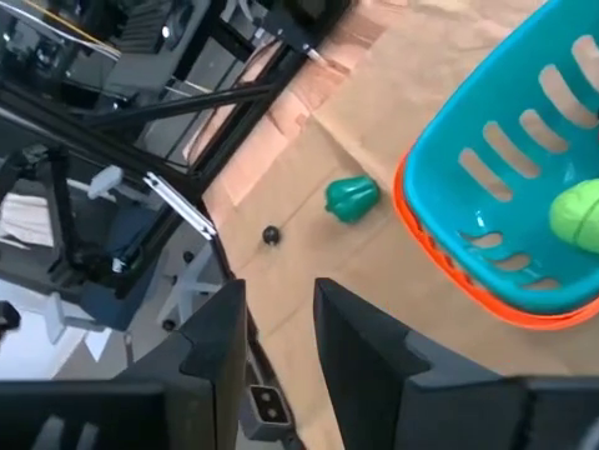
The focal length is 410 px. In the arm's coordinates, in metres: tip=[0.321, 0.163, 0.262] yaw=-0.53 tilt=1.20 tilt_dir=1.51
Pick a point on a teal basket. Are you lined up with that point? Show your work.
Teal basket: pixel (464, 211)
Going straight down, the gripper lands at: (592, 419)
Error right in the image ≈ -0.017 m
Error up in the image ≈ 0.158 m
Image right, in the arm's axes = (cos(yaw), sin(yaw)) = (cos(-0.53), sin(-0.53)) = (0.863, -0.506)
Image up, in the arm's axes = (-sin(yaw), cos(yaw)) = (0.506, 0.863)
Move = error right · image right + error up · image up = -0.017 · (0.863, -0.506) + 0.158 · (0.506, 0.863) = (0.065, 0.145) m
New position = tip + move = (0.321, 0.163) + (0.065, 0.145) = (0.386, 0.308) m
Distance to move = √(0.065² + 0.145²) = 0.159 m
Lined up (within 0.02 m)? 0.159 ≥ 0.02, so no
